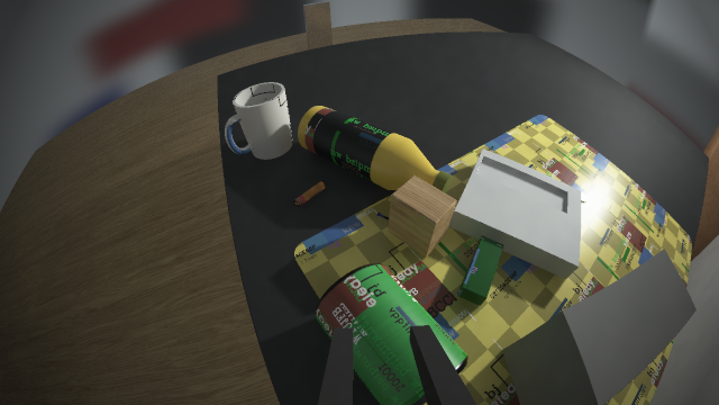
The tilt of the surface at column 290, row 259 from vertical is 89 degrees.
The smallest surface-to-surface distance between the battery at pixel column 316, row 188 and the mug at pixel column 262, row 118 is 96 mm.
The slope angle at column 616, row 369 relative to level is 0 degrees.
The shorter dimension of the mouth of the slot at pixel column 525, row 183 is 43 mm.
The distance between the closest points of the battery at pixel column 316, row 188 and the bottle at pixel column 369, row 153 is 32 mm.
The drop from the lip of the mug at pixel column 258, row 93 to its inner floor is 92 mm.
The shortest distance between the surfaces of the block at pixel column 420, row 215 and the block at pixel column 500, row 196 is 14 mm.
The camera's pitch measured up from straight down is 42 degrees.
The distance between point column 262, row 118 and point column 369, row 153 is 158 mm.
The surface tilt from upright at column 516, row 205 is 90 degrees.
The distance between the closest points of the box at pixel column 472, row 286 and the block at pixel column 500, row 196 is 8 mm.
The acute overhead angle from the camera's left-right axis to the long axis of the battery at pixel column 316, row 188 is 46 degrees.
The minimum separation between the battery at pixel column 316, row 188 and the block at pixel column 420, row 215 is 104 mm.
